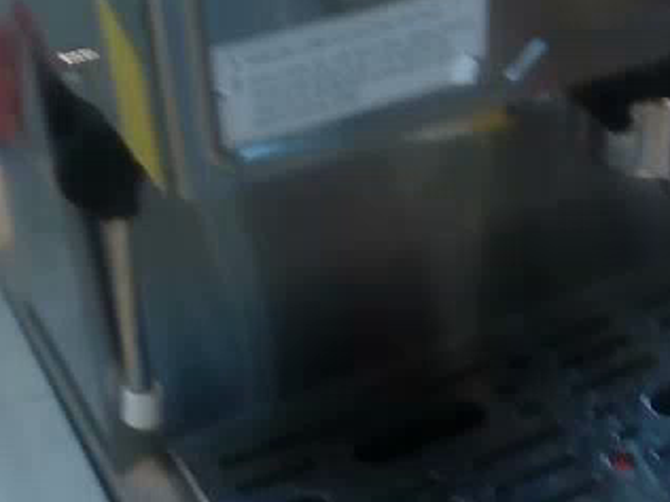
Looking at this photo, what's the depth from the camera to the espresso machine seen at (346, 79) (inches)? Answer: 11.9 inches.
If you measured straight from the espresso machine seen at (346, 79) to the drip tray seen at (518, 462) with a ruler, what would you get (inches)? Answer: 8.2 inches.
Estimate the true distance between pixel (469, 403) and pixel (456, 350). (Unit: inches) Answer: 1.3 inches.
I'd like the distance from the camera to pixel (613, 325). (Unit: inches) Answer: 20.8 inches.
